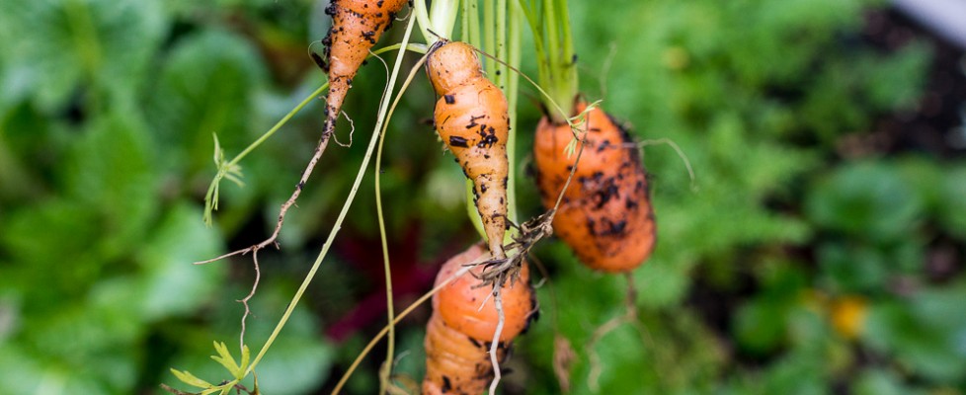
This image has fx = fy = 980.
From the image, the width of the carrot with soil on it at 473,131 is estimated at 2 cm.
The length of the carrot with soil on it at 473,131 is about 7 cm.
